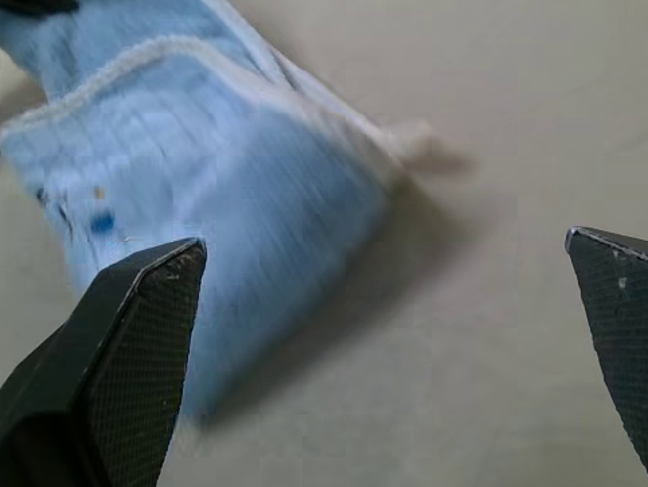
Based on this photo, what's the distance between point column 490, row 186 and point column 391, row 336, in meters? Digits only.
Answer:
0.063
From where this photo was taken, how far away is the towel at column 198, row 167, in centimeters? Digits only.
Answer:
20.3
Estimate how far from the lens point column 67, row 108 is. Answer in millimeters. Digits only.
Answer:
258
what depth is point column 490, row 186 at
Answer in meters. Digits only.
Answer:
0.179
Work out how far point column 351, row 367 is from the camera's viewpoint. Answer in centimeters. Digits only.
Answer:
16.1
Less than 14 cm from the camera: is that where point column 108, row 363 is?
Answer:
yes
